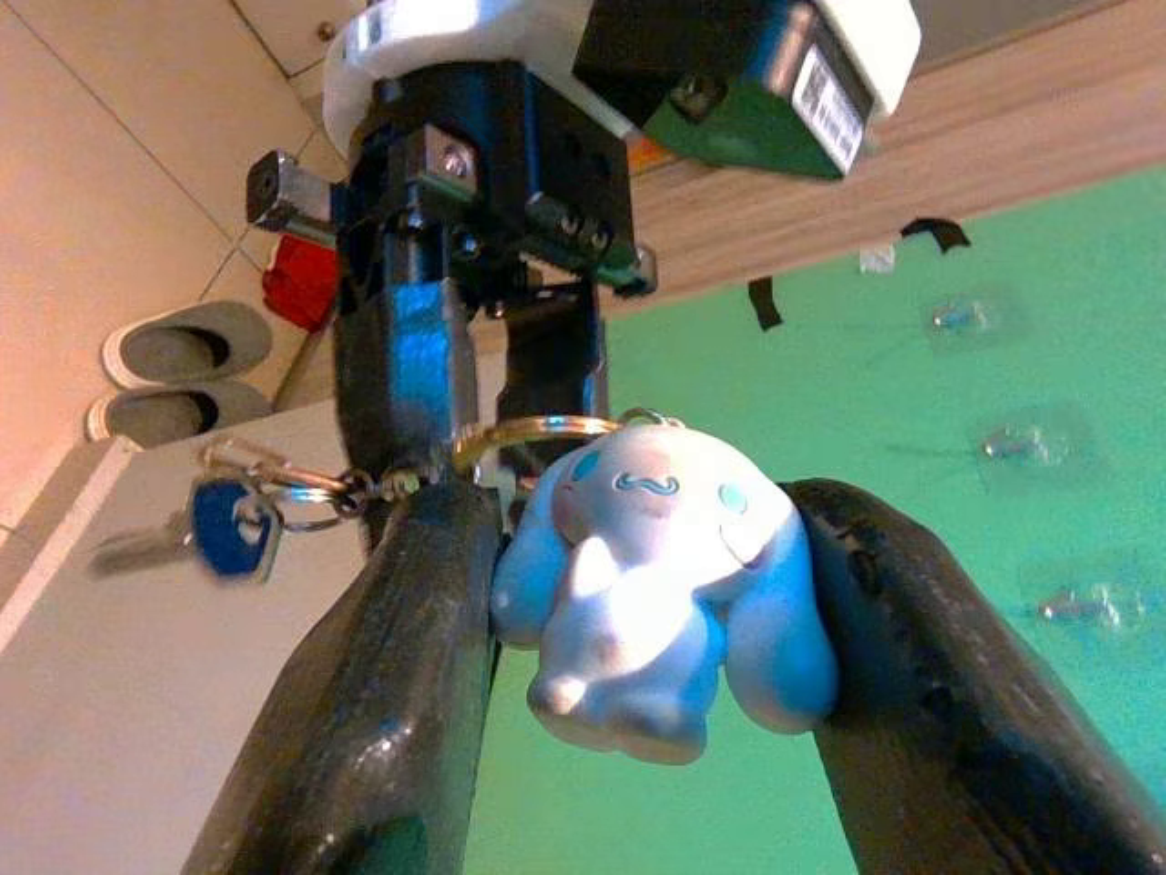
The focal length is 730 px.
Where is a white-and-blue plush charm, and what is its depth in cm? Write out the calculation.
Location: (647, 582)
Opposite edges: (611, 437), (698, 757)
Size in the image = √((698 - 611)² + (757 - 437)²) = 332 px
Actual size ≈ 3.7 cm
Distance from the camera = focal length × actual size / size in the image = 730 × 3.7 / 332 = 8.1 cm
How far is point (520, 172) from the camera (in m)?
0.132
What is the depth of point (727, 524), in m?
0.082
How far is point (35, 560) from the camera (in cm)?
76.0
